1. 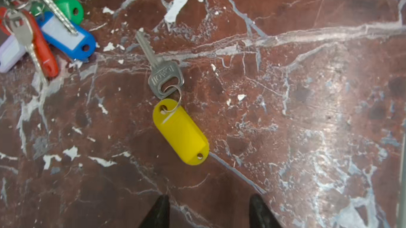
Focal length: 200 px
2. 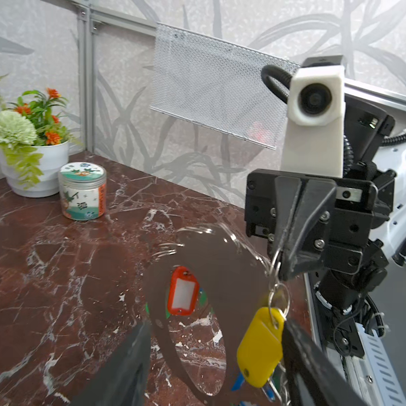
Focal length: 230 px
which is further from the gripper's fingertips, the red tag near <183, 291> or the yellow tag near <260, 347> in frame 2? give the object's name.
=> red tag
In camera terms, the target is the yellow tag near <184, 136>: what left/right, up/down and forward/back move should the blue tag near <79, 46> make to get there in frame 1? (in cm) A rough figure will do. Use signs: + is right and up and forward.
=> 8, -6, -2
